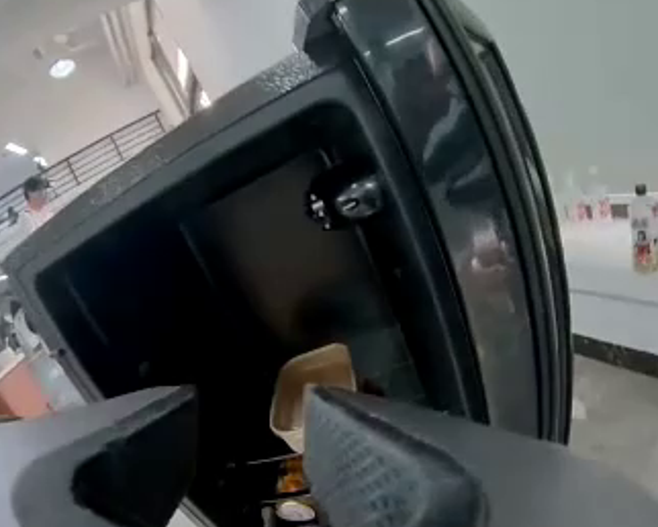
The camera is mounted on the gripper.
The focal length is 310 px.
Comparing how far the spot at column 90, row 389 and the spot at column 129, row 180 are from the camera, the nearer is the spot at column 129, row 180.
Looking through the camera, the spot at column 293, row 458 is about 45.8 cm away.
The distance from the camera to the spot at column 327, row 209 is 25.7 cm.
The spot at column 411, row 223 sits 20.7 cm from the camera.
When the spot at column 428, row 174 and the spot at column 356, row 258 are compared by distance to the camera, the closer is the spot at column 428, row 174.
